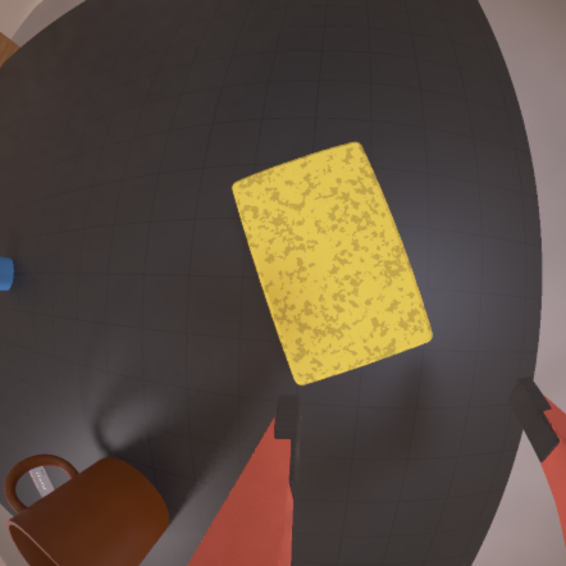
- Which way and how far, on each of its three axes, should the hand travel to reach the mug at column 99, row 517, in cm?
= left 17.4 / down 10.0 / back 3.2
- Should the hand be moved left or right to match up with the cylinder at column 0, row 273?
= left
- The sponge at column 331, row 263 on the left side of the tool?
= yep
- Estimate the left/right move needed to align the gripper with pixel column 269, row 415. Give it in cm.
= left 6.3
